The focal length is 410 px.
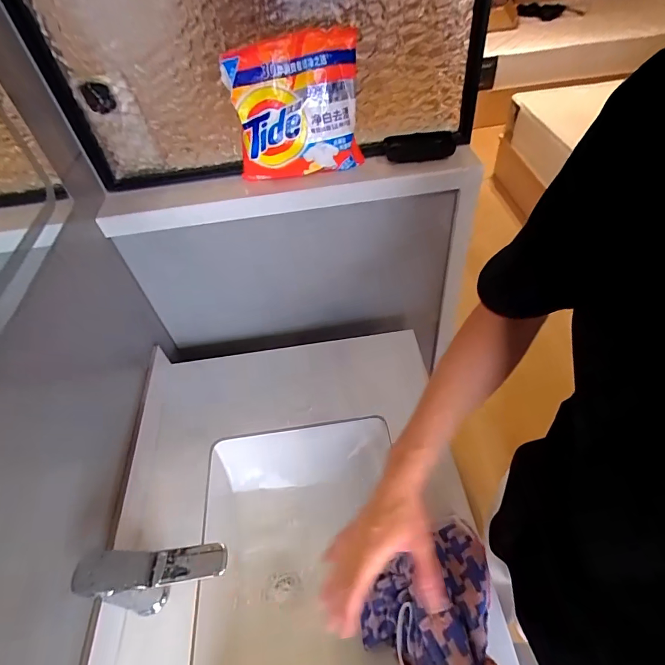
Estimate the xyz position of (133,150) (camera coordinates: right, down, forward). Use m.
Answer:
(-0.305, -0.279, 0.641)

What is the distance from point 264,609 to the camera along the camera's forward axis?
643 millimetres

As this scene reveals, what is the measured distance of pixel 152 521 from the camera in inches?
23.93

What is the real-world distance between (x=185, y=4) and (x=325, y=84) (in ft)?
0.616

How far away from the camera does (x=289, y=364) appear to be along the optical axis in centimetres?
78.5

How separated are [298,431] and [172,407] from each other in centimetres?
23.0

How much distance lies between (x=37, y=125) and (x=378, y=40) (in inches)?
18.51

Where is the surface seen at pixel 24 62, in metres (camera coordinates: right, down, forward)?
(-0.380, -0.334, 0.519)

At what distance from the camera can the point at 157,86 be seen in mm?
581

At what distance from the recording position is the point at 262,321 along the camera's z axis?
0.827m

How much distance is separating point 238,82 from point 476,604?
0.707 meters

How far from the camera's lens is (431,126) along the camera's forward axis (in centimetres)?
65.2

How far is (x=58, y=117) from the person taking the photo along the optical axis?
0.571m

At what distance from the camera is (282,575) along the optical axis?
2.179ft

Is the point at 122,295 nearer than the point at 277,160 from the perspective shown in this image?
No

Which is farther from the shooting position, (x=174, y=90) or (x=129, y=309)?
(x=129, y=309)

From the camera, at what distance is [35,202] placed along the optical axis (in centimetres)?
67.8

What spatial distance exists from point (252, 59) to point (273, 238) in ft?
0.817

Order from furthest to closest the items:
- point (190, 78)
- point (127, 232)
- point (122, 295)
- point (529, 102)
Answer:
point (529, 102), point (122, 295), point (127, 232), point (190, 78)

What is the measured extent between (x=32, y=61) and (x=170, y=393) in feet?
1.671

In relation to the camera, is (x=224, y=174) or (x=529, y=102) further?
(x=529, y=102)

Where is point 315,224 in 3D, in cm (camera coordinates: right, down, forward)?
(-2.7, -17.7, 67.6)

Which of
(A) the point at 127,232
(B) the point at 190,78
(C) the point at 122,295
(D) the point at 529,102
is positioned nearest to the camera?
(B) the point at 190,78
